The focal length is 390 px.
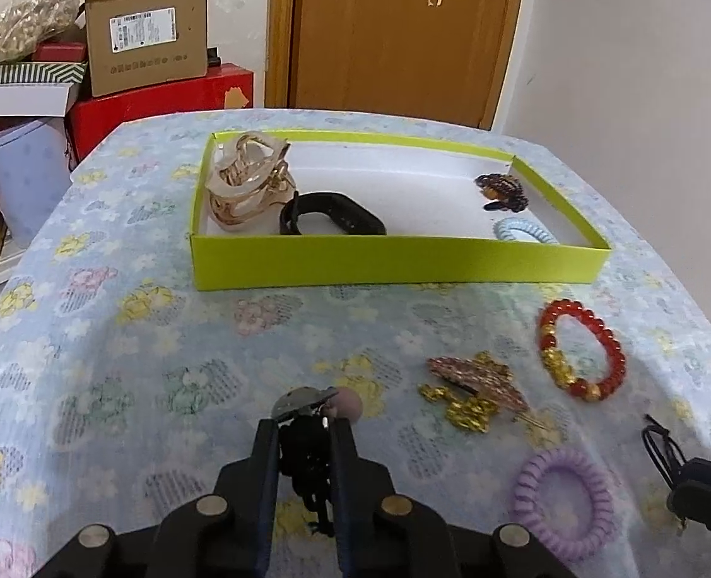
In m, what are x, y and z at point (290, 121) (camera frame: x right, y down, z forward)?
(-0.067, -0.190, 0.405)

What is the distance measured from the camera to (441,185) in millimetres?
323

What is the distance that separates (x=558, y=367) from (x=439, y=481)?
0.10m

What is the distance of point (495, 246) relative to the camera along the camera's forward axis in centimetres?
21.0

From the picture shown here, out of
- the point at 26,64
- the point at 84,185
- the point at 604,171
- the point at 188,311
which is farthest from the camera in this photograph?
the point at 604,171

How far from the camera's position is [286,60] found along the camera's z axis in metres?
0.88

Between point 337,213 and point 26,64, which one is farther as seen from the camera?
point 26,64

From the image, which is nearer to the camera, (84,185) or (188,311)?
(188,311)

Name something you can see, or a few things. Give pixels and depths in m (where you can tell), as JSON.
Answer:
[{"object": "blue coil tie", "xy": [525, 231]}, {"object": "green tray", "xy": [396, 269], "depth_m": 0.205}, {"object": "brown clip", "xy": [503, 191], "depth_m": 0.317}, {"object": "black band", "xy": [333, 215]}, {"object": "wooden door", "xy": [402, 4], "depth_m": 0.891}]

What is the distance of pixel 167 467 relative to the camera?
118 millimetres

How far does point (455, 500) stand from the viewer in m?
0.13

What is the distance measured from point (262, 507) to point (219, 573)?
19 millimetres

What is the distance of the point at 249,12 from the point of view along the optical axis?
756 mm

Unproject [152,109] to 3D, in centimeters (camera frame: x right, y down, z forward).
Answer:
(-39.2, -37.7, 64.8)

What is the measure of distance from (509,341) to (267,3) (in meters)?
0.98

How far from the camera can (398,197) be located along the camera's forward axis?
0.955ft

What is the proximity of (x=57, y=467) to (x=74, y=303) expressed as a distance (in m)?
0.10

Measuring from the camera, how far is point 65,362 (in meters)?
0.14
